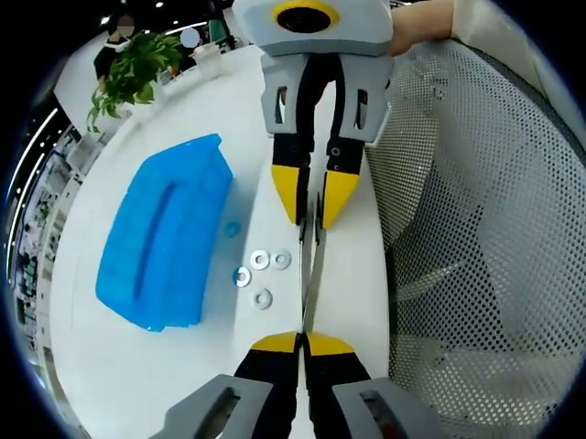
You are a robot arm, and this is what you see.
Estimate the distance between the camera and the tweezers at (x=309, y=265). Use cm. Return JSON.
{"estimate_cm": 14.2}
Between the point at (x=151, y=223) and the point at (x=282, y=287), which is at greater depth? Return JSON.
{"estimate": "point at (x=151, y=223)"}
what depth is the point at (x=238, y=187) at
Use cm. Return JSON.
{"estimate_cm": 18.3}
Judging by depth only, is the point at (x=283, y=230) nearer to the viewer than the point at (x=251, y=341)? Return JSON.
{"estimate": false}
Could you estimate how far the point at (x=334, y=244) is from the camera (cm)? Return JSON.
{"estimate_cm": 14.6}
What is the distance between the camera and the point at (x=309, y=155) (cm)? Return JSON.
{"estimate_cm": 12.9}
